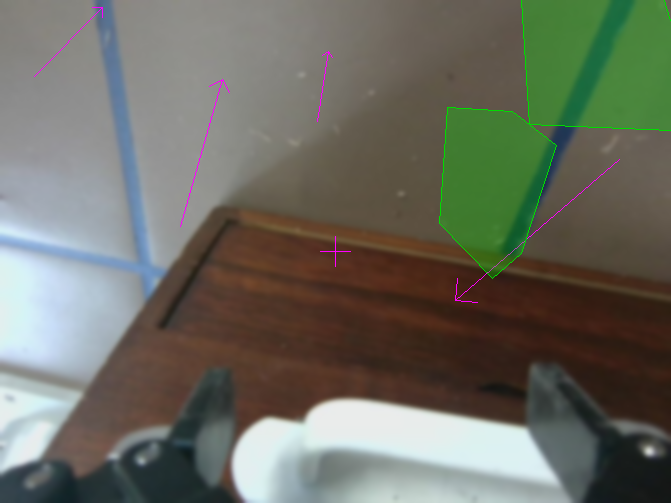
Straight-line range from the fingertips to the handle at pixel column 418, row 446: 3.6 centimeters.
